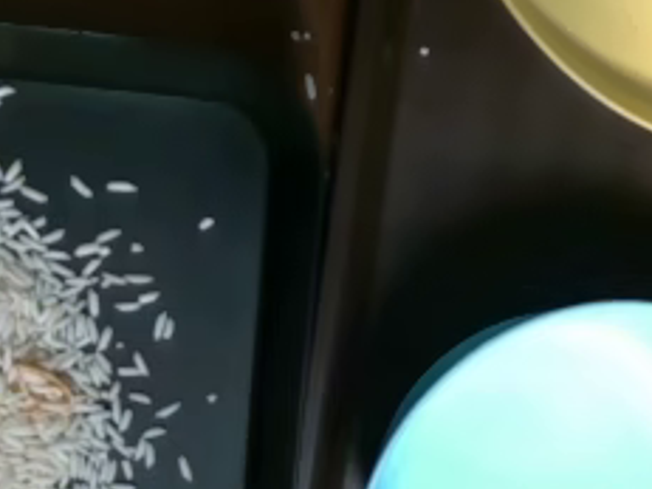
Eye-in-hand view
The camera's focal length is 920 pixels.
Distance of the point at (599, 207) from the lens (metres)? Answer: 0.244 metres
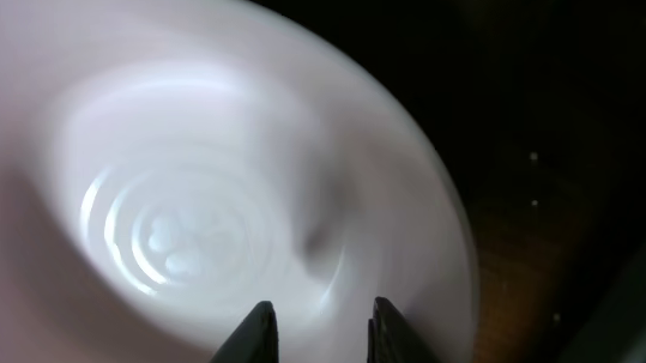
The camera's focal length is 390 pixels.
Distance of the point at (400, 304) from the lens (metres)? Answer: 0.122 metres
